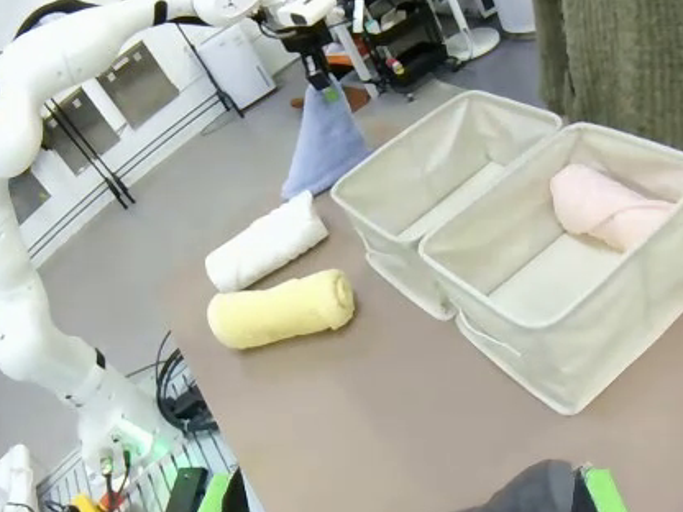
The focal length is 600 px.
**What does the yellow roll measure across?
a) 3.2 centimetres b) 7.0 centimetres**
b) 7.0 centimetres

